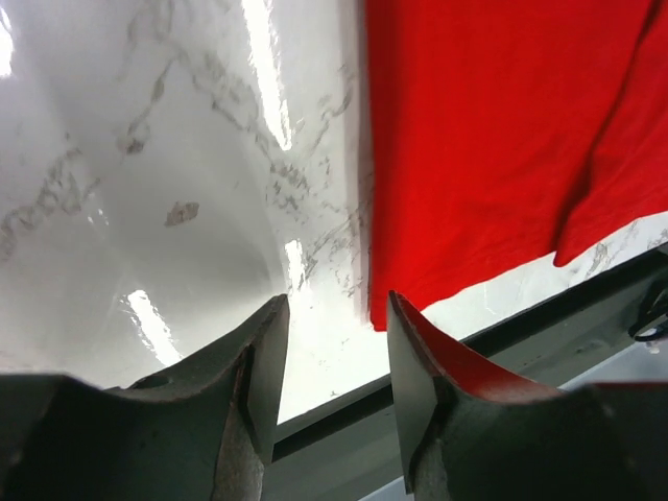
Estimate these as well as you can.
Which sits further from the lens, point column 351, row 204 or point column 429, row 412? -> My answer is point column 351, row 204.
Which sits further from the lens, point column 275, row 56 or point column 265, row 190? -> My answer is point column 265, row 190.
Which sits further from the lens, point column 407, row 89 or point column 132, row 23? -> My answer is point column 407, row 89.
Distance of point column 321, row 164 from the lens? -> Close to 135 mm.
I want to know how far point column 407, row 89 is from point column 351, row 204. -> Straight line: 44 mm.
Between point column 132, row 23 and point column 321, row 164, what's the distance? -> Roughly 64 mm in a straight line.
